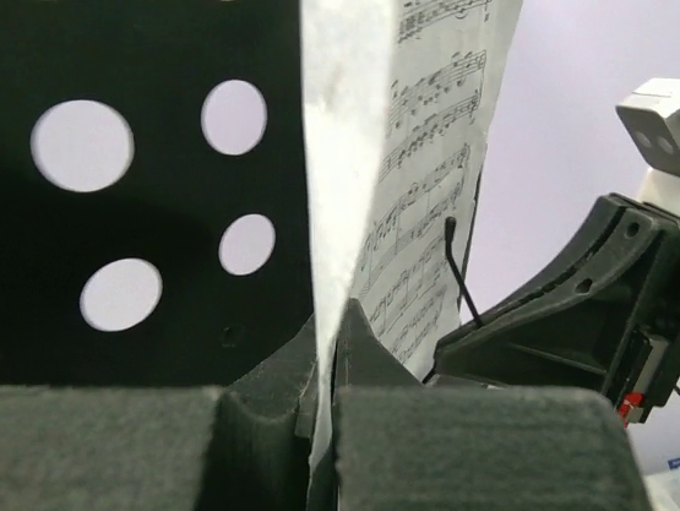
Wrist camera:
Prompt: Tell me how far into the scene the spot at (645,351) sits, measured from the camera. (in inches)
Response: Approx. 8.3 in

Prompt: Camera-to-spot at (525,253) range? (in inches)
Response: Approx. 26.6 in

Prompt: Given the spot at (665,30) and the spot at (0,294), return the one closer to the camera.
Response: The spot at (0,294)

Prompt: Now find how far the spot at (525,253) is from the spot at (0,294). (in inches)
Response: Approx. 26.0 in

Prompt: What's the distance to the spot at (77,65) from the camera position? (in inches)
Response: Approx. 4.4 in

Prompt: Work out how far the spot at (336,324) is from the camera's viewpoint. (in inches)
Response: Approx. 4.6 in

